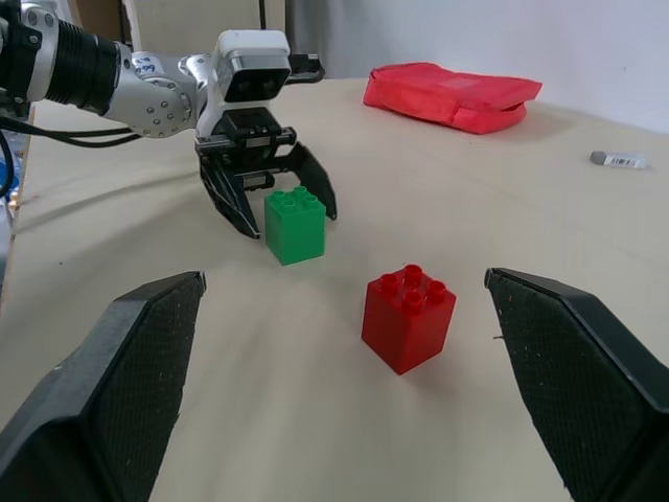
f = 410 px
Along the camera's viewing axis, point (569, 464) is 2.8in out.
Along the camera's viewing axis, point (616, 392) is 2.4in out.
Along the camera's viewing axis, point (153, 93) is 12.4in out.
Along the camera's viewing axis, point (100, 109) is 12.1in out.
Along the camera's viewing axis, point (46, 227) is 12.2in out.
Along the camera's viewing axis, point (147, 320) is 2.8in out.
